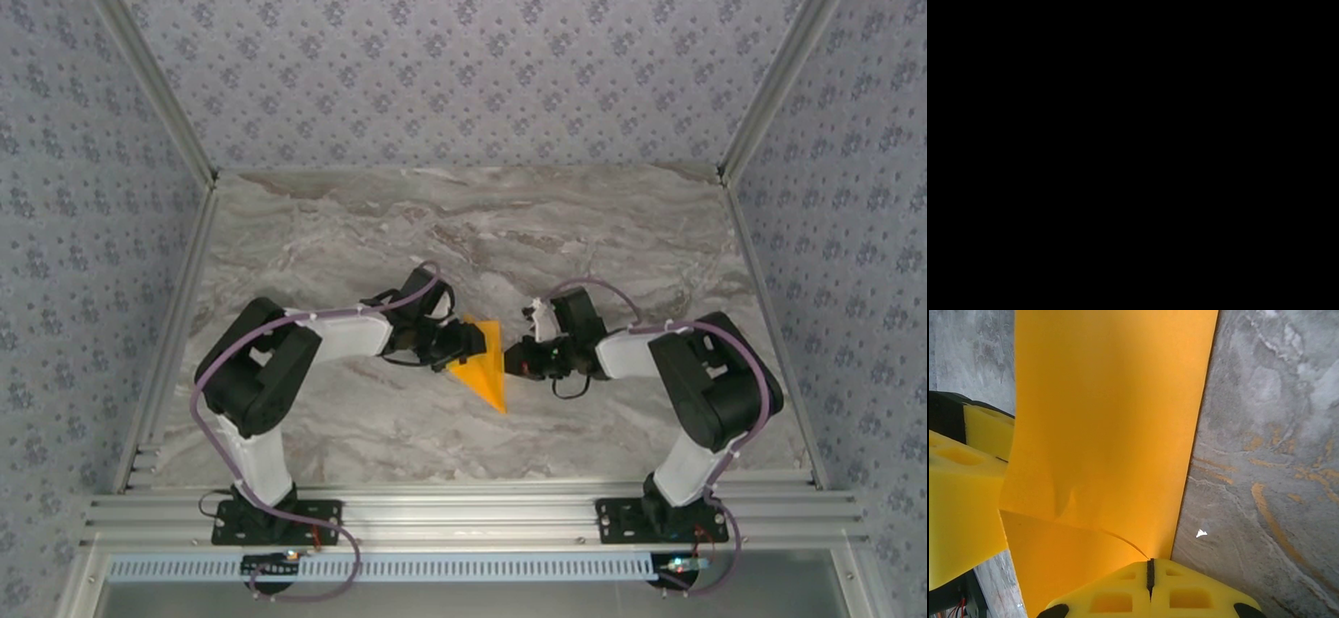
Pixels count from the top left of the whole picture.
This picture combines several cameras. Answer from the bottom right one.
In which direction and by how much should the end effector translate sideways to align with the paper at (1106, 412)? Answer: Left by 0.016 m
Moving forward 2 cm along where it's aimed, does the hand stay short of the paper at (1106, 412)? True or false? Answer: True
